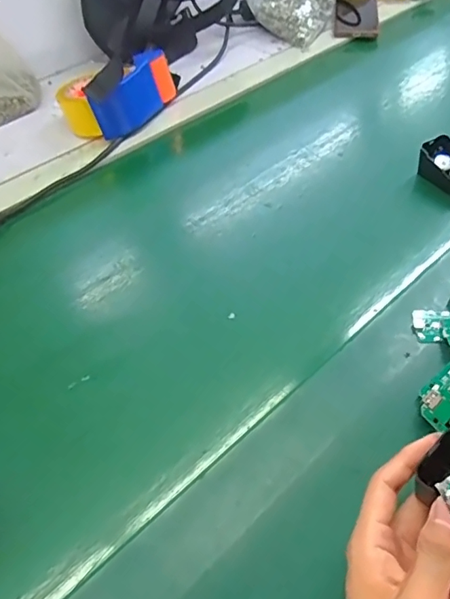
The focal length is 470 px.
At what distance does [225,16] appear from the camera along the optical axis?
83.0cm

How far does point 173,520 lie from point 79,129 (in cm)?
53.9

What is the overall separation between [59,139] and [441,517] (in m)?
0.64

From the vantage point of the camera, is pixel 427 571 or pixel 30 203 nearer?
pixel 427 571

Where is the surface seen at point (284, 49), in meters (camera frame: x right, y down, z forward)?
(0.102, -0.422, 0.798)

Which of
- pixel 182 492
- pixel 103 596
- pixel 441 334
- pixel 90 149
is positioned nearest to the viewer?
pixel 103 596

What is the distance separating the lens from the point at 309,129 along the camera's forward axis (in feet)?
2.80

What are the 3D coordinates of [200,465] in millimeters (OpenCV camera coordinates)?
(-17, 125, 354)

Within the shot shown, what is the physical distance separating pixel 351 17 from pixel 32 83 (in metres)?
0.63

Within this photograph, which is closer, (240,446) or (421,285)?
(240,446)

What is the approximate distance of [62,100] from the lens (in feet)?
2.12

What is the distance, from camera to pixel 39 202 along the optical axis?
0.58m

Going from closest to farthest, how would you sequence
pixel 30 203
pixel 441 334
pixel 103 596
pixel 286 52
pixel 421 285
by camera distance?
pixel 103 596 < pixel 441 334 < pixel 421 285 < pixel 30 203 < pixel 286 52

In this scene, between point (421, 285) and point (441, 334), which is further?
point (421, 285)

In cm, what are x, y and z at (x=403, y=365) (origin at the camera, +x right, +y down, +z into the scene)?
(15.0, 5.6, 38.1)

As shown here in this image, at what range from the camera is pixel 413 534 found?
0.27m

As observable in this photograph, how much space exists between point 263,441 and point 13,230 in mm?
388

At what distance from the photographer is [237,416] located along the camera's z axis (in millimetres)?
378

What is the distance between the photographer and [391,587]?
239 mm

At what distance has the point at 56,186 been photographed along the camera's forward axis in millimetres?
595

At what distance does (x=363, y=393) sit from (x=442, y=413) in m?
0.06

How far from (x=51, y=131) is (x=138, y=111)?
0.13 m

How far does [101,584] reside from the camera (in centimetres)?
30.6
